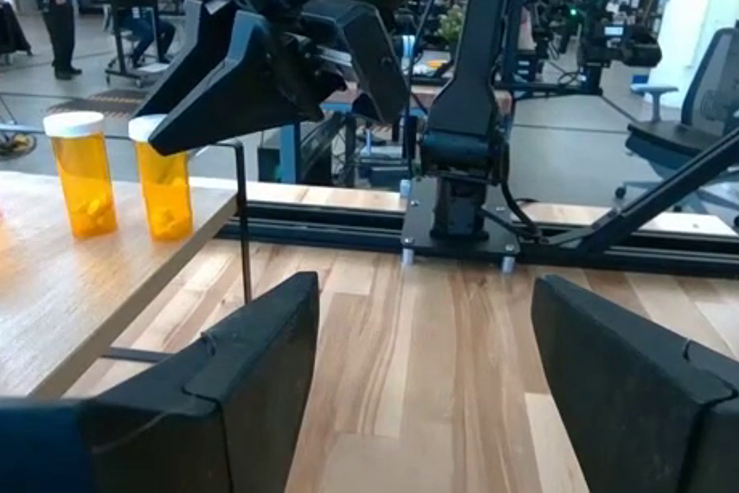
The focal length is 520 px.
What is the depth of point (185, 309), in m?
0.47
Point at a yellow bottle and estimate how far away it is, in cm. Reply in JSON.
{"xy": [73, 129], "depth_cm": 25.6}
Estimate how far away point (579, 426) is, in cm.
8.6
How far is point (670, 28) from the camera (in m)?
3.52
